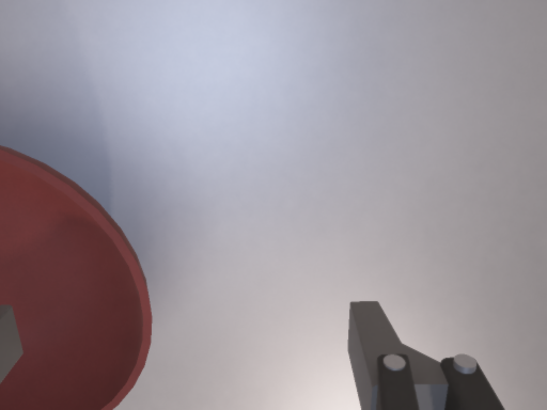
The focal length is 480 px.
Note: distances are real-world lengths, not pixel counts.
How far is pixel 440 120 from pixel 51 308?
17.0 cm

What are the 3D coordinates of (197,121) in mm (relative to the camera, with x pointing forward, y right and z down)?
(172, -27, -30)

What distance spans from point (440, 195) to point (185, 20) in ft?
0.374

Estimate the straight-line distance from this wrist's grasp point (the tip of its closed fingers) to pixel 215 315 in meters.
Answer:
0.073

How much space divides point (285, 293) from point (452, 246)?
0.071 meters

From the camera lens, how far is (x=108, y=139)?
17.3 cm

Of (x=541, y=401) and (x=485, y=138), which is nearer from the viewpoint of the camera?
(x=485, y=138)

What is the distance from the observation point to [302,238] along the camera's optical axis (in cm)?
19.2

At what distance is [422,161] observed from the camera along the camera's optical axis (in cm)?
18.1

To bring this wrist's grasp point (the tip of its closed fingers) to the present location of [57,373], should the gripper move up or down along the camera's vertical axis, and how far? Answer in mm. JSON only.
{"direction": "down", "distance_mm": 35}

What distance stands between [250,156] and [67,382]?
0.385ft

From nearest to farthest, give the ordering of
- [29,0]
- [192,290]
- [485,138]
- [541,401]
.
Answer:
[29,0]
[485,138]
[192,290]
[541,401]

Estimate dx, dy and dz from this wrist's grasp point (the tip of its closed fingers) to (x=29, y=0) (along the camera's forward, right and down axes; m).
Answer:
(0.021, -0.053, -0.100)

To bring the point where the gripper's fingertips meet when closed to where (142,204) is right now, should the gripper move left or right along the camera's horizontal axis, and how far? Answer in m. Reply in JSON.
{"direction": "left", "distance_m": 0.025}

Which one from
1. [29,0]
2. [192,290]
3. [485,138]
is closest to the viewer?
[29,0]

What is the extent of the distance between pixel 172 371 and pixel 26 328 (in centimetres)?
6.4

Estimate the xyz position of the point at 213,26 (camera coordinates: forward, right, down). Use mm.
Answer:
(160, -20, -59)

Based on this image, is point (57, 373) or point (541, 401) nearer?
point (57, 373)

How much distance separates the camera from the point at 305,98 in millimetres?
170

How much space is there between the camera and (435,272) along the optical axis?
20.1 centimetres

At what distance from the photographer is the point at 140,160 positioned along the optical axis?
17.7cm

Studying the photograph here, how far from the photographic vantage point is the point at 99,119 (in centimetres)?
17.0

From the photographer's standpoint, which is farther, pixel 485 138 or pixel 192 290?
pixel 192 290

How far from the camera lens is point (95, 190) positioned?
181 mm

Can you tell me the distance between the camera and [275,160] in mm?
179

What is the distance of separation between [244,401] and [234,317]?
48 millimetres

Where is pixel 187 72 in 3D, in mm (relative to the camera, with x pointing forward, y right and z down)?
(165, -30, -46)
